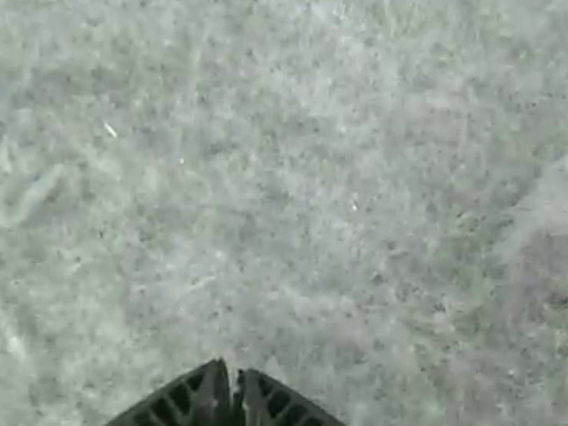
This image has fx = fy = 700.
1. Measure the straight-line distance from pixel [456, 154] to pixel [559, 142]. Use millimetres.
The distance is about 25 mm.
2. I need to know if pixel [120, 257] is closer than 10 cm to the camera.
nope
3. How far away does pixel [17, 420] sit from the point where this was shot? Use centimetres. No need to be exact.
The depth is 13 cm.
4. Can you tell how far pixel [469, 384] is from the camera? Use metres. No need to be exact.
Looks like 0.15 m.
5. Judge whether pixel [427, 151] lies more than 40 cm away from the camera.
nope
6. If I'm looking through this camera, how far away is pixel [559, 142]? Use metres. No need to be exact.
Roughly 0.16 m.
